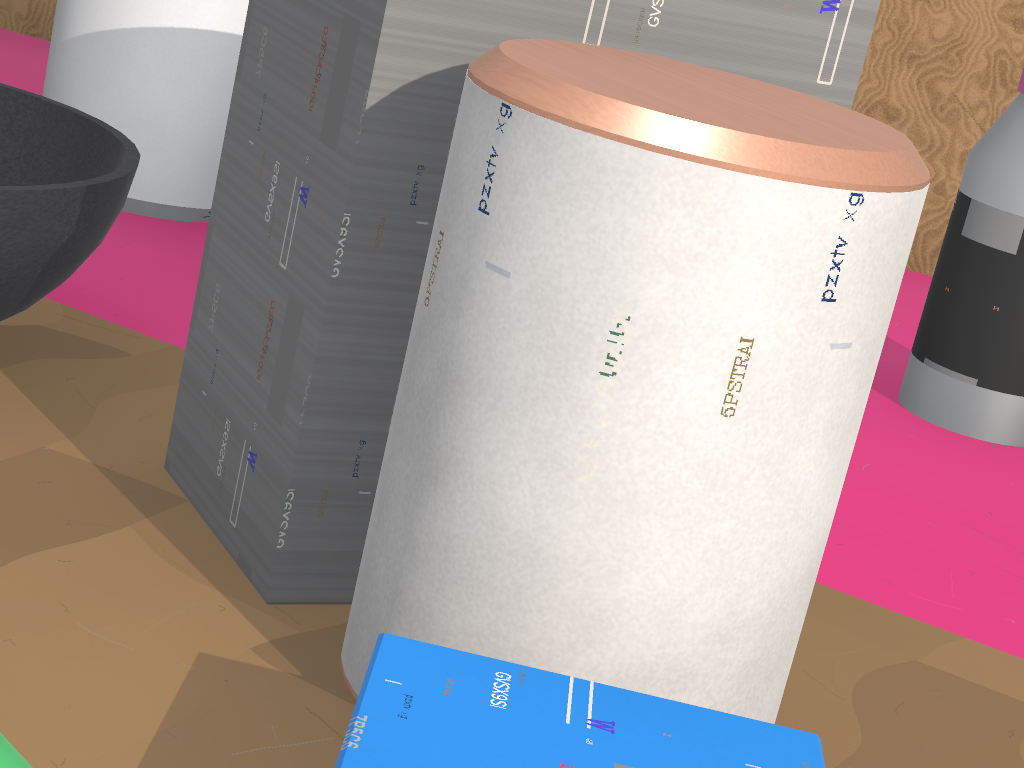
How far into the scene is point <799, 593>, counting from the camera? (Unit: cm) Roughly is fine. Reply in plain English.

Around 32 centimetres.

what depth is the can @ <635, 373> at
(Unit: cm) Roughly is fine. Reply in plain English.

Roughly 29 centimetres.

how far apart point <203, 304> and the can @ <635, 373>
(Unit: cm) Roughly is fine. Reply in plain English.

Best guess: 14 centimetres.

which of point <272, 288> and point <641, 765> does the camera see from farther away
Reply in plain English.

Point <272, 288>, it's more distant.

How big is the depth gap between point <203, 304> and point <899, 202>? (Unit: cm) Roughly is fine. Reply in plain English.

About 10 centimetres.

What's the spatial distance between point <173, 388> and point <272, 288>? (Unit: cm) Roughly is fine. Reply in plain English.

The distance is about 10 centimetres.

